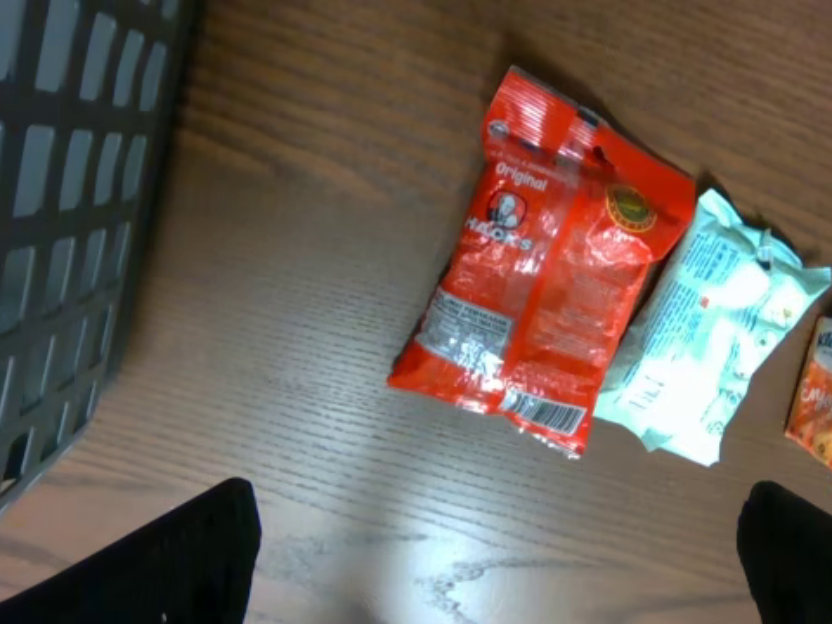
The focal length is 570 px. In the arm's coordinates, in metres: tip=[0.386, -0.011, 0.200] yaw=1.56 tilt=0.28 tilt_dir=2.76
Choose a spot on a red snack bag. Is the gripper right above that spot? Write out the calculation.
Red snack bag: at (581, 210)
Going straight down, the gripper lands at: (453, 311)
Error right in the picture ≈ 0.058 m
Error up in the picture ≈ 0.049 m
Picture right, in the arm's axes = (cos(yaw), sin(yaw)) = (cos(1.56), sin(1.56)) = (0.011, 1.000)
Picture up, in the arm's axes = (-sin(yaw), cos(yaw)) = (-1.000, 0.011)
Move = error right × picture right + error up × picture up = 0.058 × (0.011, 1.000) + 0.049 × (-1.000, 0.011) = (-0.048, 0.059) m
New position = tip + move = (0.386, -0.011) + (-0.048, 0.059) = (0.338, 0.048) m
Length of the move = √((-0.048)² + 0.059²) = 0.076 m
Lined up (within 0.02 m)? 0.076 ≥ 0.02, so no
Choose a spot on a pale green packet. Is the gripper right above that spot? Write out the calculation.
Pale green packet: at (735, 295)
Going straight down, the gripper lands at: (453, 311)
Error right in the picture ≈ 0.142 m
Error up in the picture ≈ 0.007 m
Picture right, in the arm's axes = (cos(yaw), sin(yaw)) = (cos(1.56), sin(1.56)) = (0.011, 1.000)
Picture up, in the arm's axes = (-sin(yaw), cos(yaw)) = (-1.000, 0.011)
Move = error right × picture right + error up × picture up = 0.142 × (0.011, 1.000) + 0.007 × (-1.000, 0.011) = (-0.005, 0.142) m
New position = tip + move = (0.386, -0.011) + (-0.005, 0.142) = (0.381, 0.131) m
Length of the move = √((-0.005)² + 0.142²) = 0.142 m
Lined up (within 0.02 m)? 0.142 ≥ 0.02, so no
